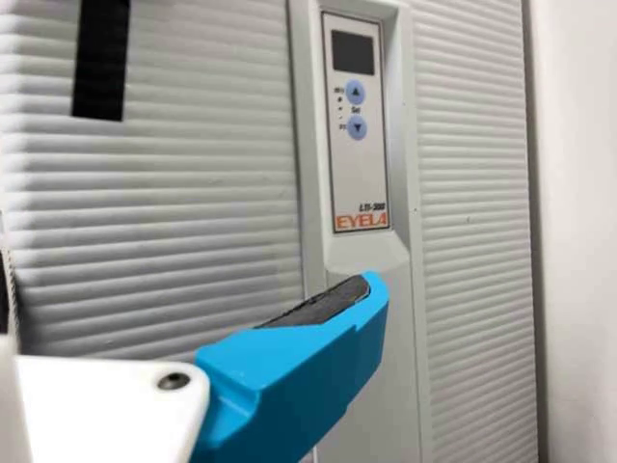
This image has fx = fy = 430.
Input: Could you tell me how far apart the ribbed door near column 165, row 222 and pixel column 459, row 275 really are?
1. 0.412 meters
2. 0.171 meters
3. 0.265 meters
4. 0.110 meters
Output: 4
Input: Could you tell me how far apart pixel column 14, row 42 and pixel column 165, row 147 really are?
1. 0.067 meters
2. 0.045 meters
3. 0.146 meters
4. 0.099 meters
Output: 2
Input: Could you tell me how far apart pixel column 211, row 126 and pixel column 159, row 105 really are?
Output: 0.016 meters
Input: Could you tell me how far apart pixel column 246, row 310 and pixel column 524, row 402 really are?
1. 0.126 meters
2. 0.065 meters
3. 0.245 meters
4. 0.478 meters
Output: 1
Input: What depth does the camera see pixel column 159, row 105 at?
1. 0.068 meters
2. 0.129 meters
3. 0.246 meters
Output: 2
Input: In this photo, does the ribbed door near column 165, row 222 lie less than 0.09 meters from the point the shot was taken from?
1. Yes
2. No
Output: 2
